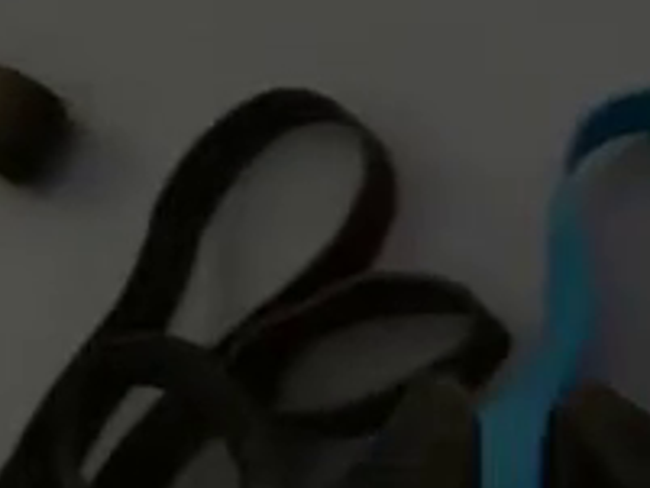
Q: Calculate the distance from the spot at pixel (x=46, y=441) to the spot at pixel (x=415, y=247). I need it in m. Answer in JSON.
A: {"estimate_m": 0.087}
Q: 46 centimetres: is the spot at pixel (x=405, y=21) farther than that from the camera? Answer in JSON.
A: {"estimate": false}
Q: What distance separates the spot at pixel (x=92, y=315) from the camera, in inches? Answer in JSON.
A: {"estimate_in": 10.2}
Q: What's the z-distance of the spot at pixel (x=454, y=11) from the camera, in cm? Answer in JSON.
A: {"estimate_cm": 24.0}
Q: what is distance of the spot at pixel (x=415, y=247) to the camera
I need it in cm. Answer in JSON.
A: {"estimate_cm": 22.4}
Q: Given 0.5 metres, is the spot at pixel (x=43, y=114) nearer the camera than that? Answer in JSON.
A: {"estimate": true}
